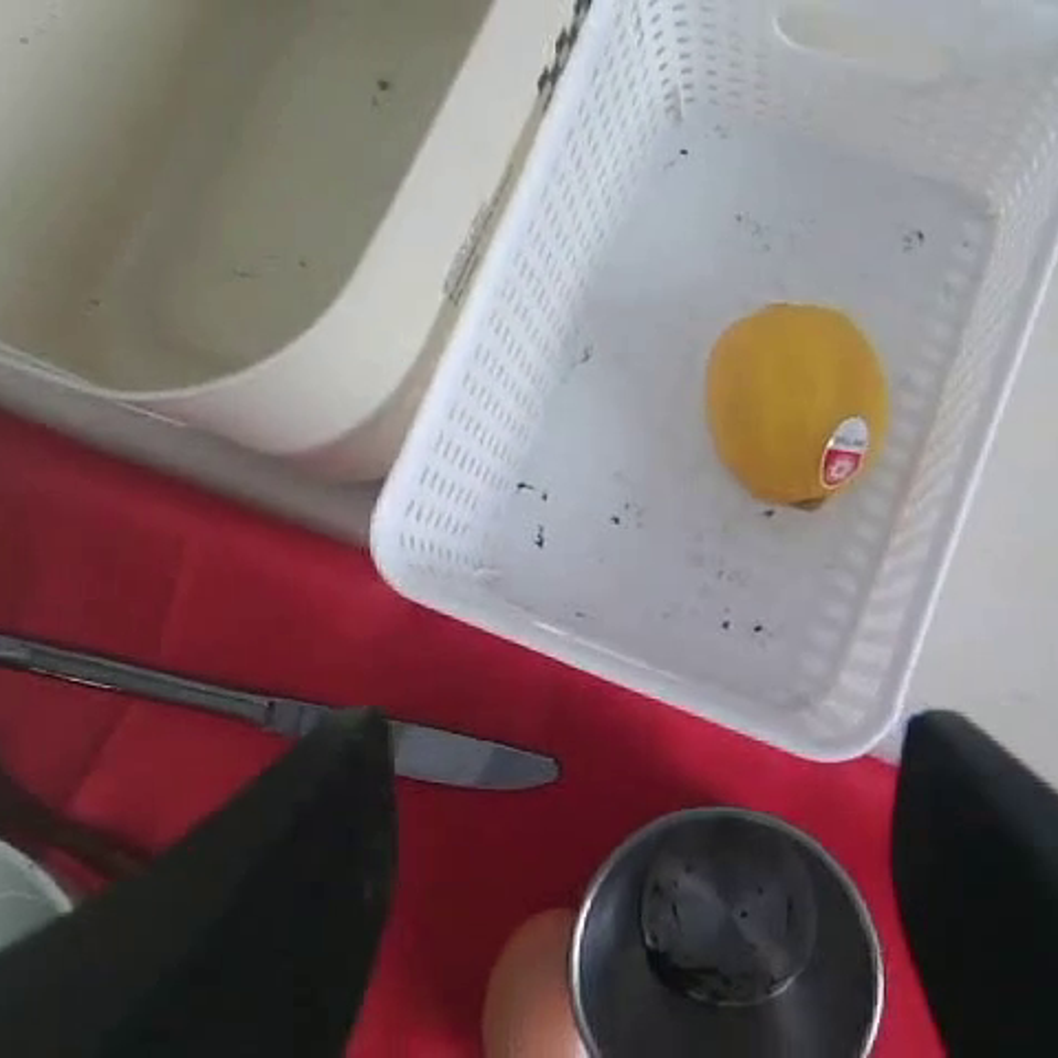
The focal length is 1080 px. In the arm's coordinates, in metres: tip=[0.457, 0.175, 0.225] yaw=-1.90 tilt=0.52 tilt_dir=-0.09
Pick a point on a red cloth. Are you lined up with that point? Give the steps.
Red cloth: at (69, 545)
Going straight down, the gripper lands at: (709, 700)
Error right in the picture: about -0.230 m
Error up in the picture: about 0.046 m
Picture right, in the arm's axes = (cos(yaw), sin(yaw)) = (cos(-1.90), sin(-1.90)) = (-0.323, -0.946)
Picture up, in the arm's axes = (-sin(yaw), cos(yaw)) = (0.946, -0.323)
Move = error right * picture right + error up * picture up = -0.230 * (-0.323, -0.946) + 0.046 * (0.946, -0.323) = (0.118, 0.203) m
Target = tip + move = (0.457, 0.175) + (0.118, 0.203) = (0.575, 0.378) m
Length of the move = sqrt(0.118^2 + 0.203^2) = 0.235 m
Lined up (within 0.02 m)? 0.235 >= 0.02, so no
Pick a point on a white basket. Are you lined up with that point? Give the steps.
White basket: at (873, 159)
Going straight down, the gripper lands at: (709, 700)
Error right in the picture: about 0.052 m
Error up in the picture: about 0.187 m
Picture right, in the arm's axes = (cos(yaw), sin(yaw)) = (cos(-1.90), sin(-1.90)) = (-0.323, -0.946)
Picture up, in the arm's axes = (-sin(yaw), cos(yaw)) = (0.946, -0.323)
Move = error right * picture right + error up * picture up = 0.052 * (-0.323, -0.946) + 0.187 * (0.946, -0.323) = (0.160, -0.110) m
Target = tip + move = (0.457, 0.175) + (0.160, -0.110) = (0.617, 0.065) m
Length of the move = sqrt(0.160^2 + (-0.110)^2) = 0.194 m
Lined up (within 0.02 m)? 0.194 >= 0.02, so no
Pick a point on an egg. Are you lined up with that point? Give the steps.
Egg: at (525, 1023)
Going straight down, the gripper lands at: (709, 700)
Error right in the picture: about -0.055 m
Error up in the picture: about -0.093 m
Picture right, in the arm's axes = (cos(yaw), sin(yaw)) = (cos(-1.90), sin(-1.90)) = (-0.323, -0.946)
Picture up, in the arm's axes = (-sin(yaw), cos(yaw)) = (0.946, -0.323)
Move = error right * picture right + error up * picture up = -0.055 * (-0.323, -0.946) + (-0.093) * (0.946, -0.323) = (-0.070, 0.082) m
Target = tip + move = (0.457, 0.175) + (-0.070, 0.082) = (0.387, 0.257) m
Length of the move = sqrt((-0.070)^2 + 0.082^2) = 0.108 m
Lined up (within 0.02 m)? 0.108 >= 0.02, so no
